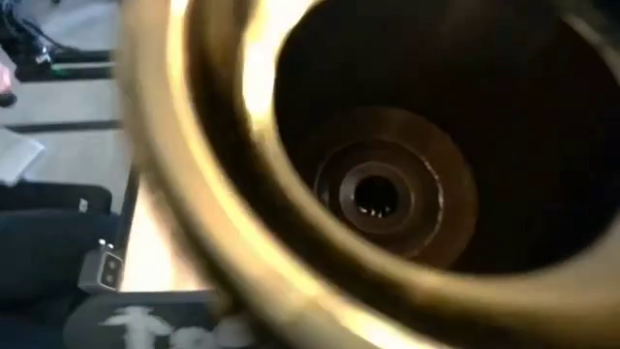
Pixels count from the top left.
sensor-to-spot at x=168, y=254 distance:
18.3 inches
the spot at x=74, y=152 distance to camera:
42.4 inches
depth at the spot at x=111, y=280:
16.3 inches
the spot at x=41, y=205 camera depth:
29.8 inches
